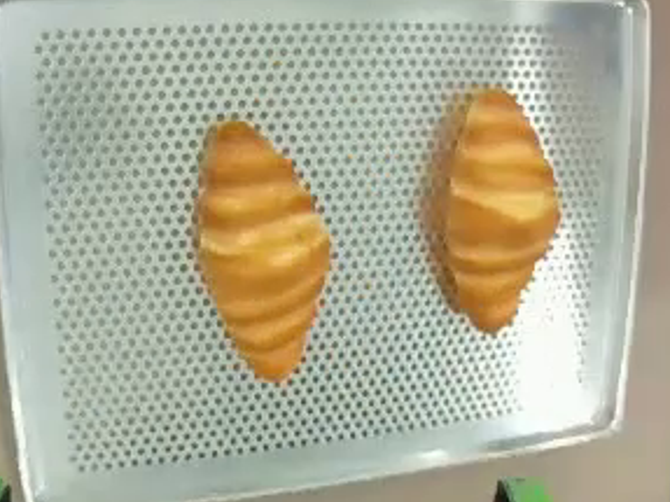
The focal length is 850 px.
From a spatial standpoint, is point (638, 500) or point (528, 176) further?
point (638, 500)

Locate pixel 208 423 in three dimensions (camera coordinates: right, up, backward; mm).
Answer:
(-75, -104, -496)

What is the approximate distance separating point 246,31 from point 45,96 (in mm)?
114

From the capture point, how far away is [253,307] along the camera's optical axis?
0.443 meters

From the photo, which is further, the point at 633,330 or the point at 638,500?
the point at 638,500

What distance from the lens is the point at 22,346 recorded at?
1.482 ft

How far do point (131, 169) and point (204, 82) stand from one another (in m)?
0.061

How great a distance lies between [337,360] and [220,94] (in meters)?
0.175

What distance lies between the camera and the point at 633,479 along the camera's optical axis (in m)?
0.619

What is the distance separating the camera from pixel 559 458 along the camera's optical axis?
0.587m

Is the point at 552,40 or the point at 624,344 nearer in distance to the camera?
the point at 552,40

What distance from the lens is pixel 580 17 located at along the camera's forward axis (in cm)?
51.0

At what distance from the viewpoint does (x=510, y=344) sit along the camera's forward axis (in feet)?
1.794

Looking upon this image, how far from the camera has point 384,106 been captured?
0.484 metres

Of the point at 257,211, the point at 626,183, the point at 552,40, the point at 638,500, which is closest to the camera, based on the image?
the point at 257,211

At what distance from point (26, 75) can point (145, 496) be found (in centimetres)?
25.6

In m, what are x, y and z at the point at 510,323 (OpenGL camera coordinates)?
(0.108, -0.044, -0.511)

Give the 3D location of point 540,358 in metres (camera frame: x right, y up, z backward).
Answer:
(0.139, -0.072, -0.558)

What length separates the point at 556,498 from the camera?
23.49 inches

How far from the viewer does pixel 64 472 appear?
475mm

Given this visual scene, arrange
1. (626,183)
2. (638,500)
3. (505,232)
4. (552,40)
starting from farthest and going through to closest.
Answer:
(638,500) → (626,183) → (552,40) → (505,232)

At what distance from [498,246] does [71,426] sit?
0.268m

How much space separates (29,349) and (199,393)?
10.3 cm
